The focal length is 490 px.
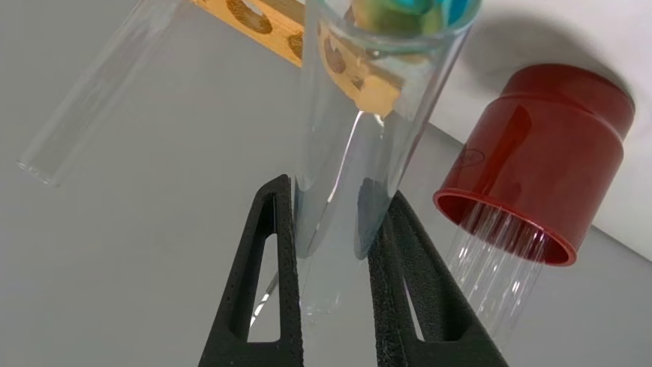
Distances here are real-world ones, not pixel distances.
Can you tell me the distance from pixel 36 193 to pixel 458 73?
13.25 inches

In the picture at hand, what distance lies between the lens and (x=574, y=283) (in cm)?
44.5

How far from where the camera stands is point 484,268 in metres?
0.428

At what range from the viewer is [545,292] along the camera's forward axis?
440 mm

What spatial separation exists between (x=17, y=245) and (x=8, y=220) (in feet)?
0.072

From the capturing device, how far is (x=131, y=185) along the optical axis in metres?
0.390

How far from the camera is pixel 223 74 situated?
0.413 metres

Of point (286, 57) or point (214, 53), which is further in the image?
point (214, 53)

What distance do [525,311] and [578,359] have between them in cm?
6.5

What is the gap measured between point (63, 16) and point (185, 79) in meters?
0.113

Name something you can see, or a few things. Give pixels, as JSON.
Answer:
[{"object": "tube", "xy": [368, 94]}]

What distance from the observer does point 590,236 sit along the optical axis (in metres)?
0.451

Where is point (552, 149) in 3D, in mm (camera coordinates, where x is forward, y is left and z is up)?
(254, -114, 17)

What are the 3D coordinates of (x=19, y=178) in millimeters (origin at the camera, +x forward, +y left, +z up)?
(374, 249, 4)

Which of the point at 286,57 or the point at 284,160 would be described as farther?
the point at 284,160

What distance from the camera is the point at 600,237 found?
0.452 meters

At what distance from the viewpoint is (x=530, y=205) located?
24.5 cm

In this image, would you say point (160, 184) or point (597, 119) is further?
point (160, 184)
